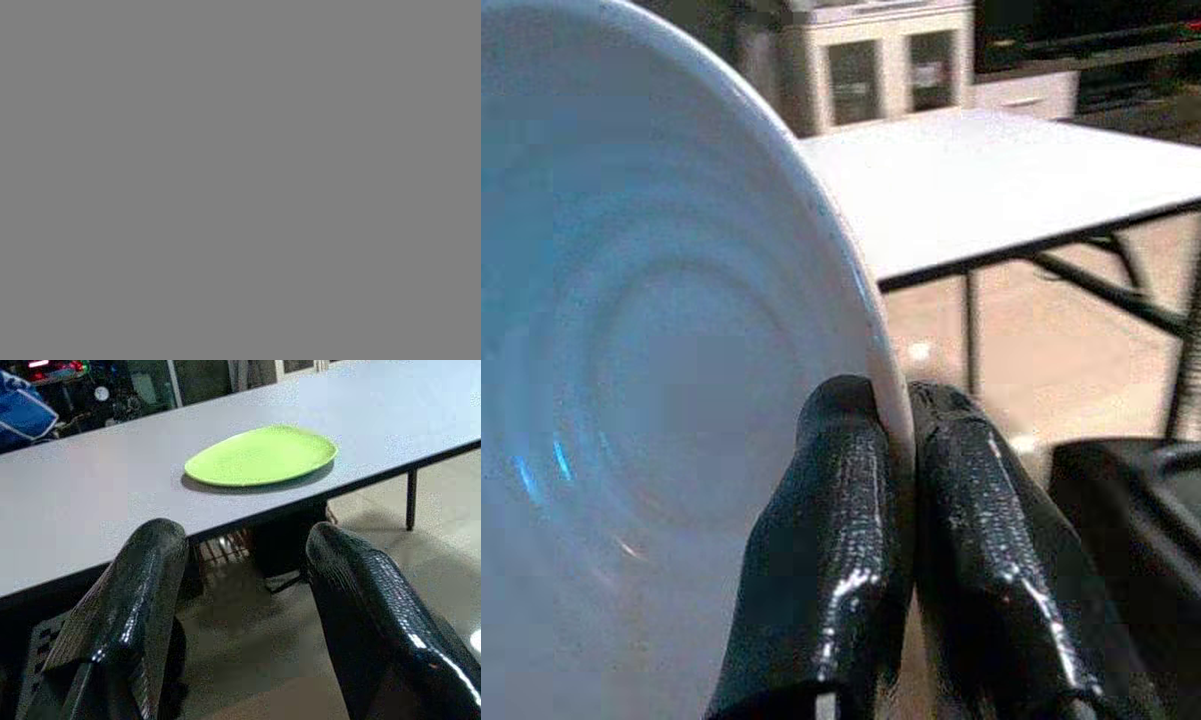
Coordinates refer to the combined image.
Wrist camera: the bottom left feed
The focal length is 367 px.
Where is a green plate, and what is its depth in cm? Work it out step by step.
Location: (262, 454)
Edges: (185, 474), (333, 441)
Size in pixels = sqrt((333 - 185)**2 + (474 - 441)**2) = 152 px
Real size ~ 20.8 cm
Depth = focal length * real size / size in pixels = 367 * 20.8 / 152 = 50.2 cm
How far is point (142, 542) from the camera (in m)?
0.081
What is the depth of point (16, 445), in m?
1.017
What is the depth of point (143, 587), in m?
0.067
